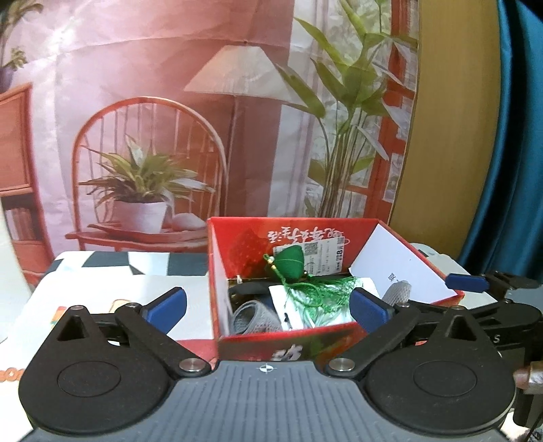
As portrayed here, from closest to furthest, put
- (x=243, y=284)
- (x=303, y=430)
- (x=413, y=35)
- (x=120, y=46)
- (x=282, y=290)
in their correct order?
1. (x=303, y=430)
2. (x=282, y=290)
3. (x=243, y=284)
4. (x=120, y=46)
5. (x=413, y=35)

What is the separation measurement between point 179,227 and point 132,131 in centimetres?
26.4

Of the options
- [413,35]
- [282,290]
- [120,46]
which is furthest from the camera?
[413,35]

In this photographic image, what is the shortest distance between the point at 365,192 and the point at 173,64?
23.14 inches

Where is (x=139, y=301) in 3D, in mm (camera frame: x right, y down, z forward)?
(-204, 115, 361)

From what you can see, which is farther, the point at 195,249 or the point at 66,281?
the point at 195,249

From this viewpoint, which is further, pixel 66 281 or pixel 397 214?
pixel 397 214

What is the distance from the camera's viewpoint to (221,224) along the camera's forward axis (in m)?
0.374

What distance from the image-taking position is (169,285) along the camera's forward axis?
408 millimetres

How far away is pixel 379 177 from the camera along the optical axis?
2.160ft

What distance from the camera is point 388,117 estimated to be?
58.2 centimetres

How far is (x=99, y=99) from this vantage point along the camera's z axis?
16.78 inches

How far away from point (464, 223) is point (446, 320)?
782 mm

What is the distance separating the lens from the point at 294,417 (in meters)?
0.042

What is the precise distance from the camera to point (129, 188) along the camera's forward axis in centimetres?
54.0

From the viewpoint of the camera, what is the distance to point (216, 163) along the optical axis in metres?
0.563

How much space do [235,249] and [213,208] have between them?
250 mm

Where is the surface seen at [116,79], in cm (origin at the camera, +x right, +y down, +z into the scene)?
(-33.2, -33.2, 41.6)

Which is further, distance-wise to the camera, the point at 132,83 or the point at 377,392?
the point at 132,83

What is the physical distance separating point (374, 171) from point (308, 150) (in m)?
0.208

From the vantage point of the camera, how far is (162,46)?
409 millimetres

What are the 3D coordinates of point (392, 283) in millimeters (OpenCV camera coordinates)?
(198, 85, 360)

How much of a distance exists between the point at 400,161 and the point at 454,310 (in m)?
0.692
